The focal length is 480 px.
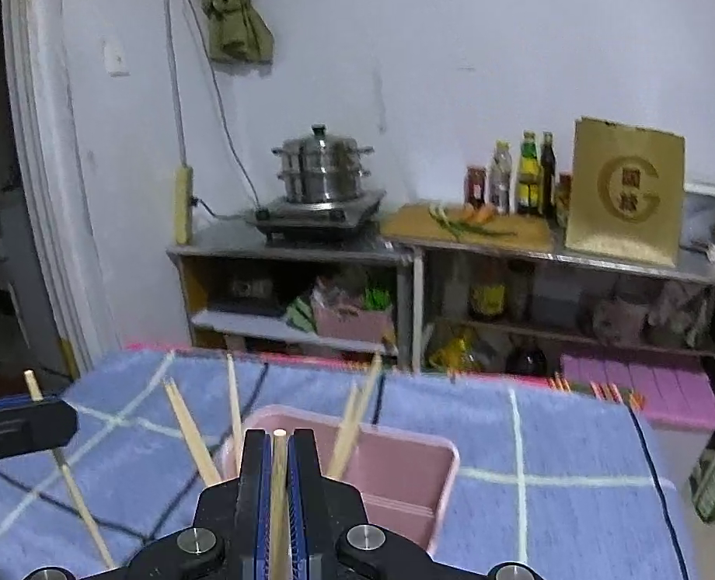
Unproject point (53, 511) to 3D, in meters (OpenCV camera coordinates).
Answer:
(-0.301, 0.225, 0.374)

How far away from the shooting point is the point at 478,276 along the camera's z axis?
4.877ft

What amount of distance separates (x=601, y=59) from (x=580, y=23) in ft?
0.420

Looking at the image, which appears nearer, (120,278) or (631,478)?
(631,478)

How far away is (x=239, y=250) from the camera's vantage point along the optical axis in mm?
1311

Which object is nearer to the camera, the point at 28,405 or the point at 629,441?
the point at 28,405

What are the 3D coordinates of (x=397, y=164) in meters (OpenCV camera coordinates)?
(0.144, -0.425, 1.589)

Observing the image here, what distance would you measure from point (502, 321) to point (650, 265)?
0.576 metres

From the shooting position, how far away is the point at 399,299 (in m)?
1.250

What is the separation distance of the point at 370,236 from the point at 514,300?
527 mm

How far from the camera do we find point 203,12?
55.89 inches

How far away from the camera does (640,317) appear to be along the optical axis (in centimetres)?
132.0

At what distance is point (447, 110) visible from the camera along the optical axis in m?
1.475

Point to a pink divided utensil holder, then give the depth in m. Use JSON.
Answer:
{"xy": [401, 472], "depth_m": 0.313}

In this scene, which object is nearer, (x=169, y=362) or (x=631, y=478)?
(x=631, y=478)

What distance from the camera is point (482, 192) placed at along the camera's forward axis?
149.6 cm

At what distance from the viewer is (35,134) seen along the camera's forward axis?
996mm

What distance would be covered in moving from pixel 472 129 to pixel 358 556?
1.553 metres
